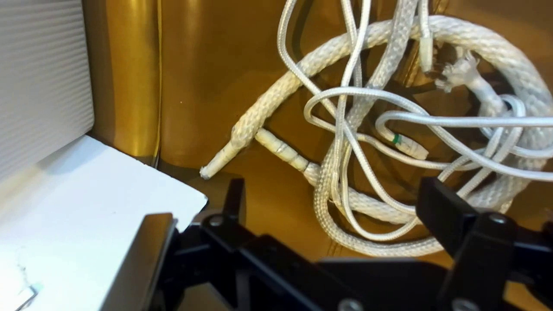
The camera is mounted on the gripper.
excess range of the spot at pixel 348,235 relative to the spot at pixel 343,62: 5.6 cm.
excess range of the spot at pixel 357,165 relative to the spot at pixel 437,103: 4.0 cm.
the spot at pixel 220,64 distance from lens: 28.7 cm.
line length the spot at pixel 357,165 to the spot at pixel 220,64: 15.5 cm.
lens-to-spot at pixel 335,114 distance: 26.1 cm.
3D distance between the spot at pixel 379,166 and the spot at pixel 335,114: 6.6 cm.
